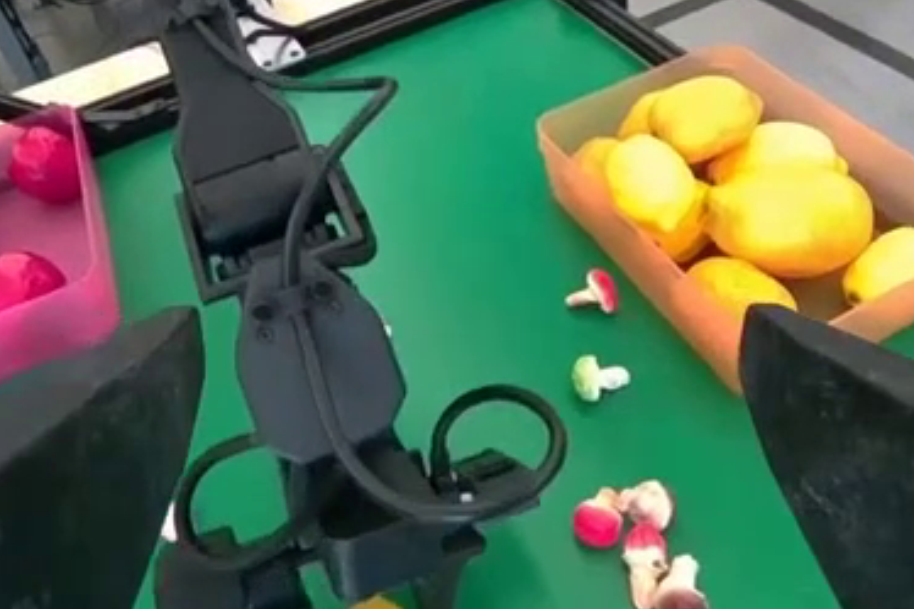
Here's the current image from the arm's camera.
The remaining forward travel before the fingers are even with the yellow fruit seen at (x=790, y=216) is 36 centimetres.
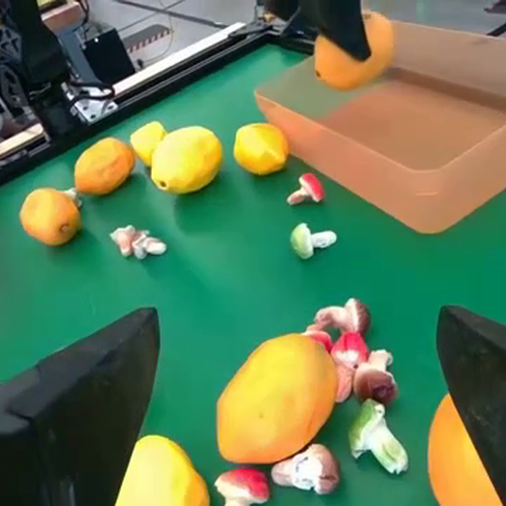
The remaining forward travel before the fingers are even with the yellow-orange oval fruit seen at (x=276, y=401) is 10 centimetres.
